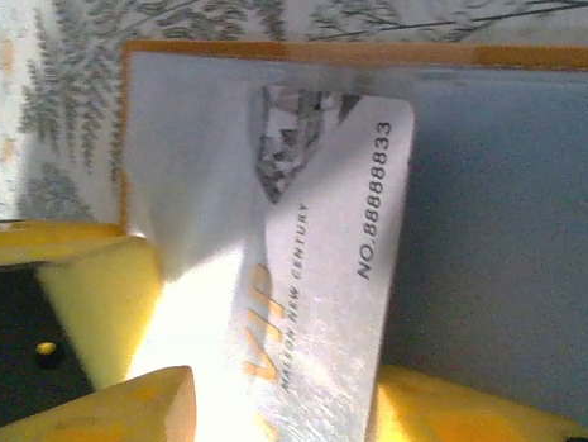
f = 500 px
Input: Depth estimate for pixel (269, 299), please. Answer in cm. Reply in plain English.
Output: Depth: 10.4 centimetres.
Input: How far does the camera sit from pixel (539, 13), in cm? Reply in plain English.
Output: Looks like 8.1 centimetres.
Input: For this image, determine the depth of pixel (104, 98). Answer in cm. Reply in plain English.
Output: That's 16.6 centimetres.
